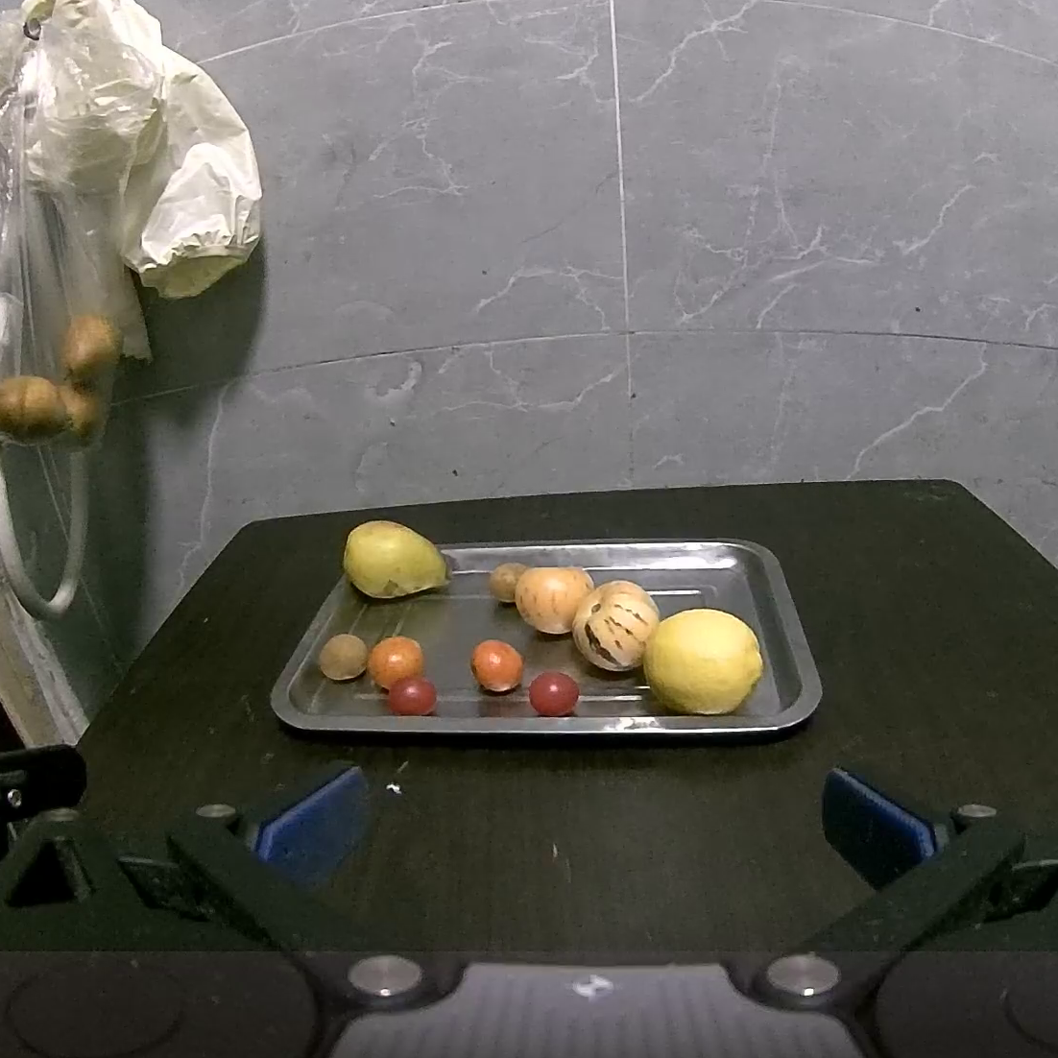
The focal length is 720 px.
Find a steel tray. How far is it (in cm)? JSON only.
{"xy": [767, 576], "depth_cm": 43.3}
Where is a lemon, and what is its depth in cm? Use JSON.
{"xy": [700, 661], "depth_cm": 32.9}
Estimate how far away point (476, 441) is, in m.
0.58
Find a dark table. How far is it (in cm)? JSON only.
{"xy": [973, 651], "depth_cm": 39.3}
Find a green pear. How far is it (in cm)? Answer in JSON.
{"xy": [391, 560], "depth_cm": 43.8}
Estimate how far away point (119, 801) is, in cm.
30.5
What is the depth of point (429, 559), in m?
0.45
